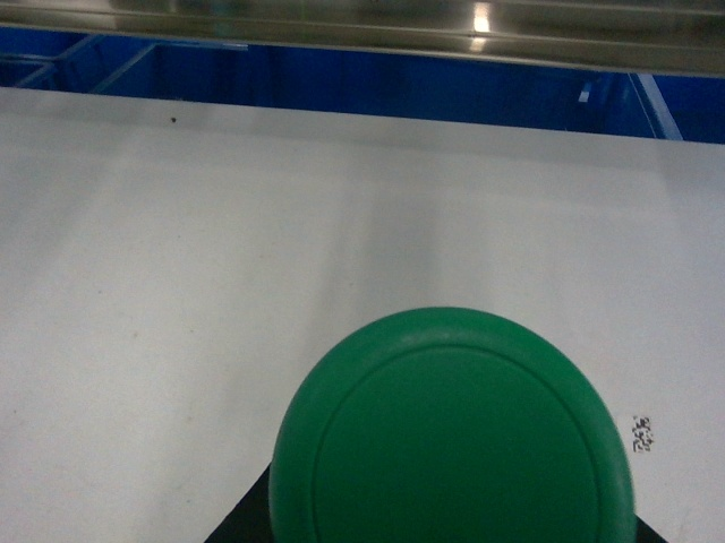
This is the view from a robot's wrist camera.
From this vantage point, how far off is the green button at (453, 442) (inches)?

That's 2.6 inches.

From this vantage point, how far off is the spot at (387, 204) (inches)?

That's 12.7 inches.

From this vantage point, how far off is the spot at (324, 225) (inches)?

That's 12.3 inches.

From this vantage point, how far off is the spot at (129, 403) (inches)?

That's 9.7 inches.

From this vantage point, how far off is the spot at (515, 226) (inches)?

That's 12.2 inches.

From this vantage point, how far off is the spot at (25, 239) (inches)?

That's 12.3 inches.

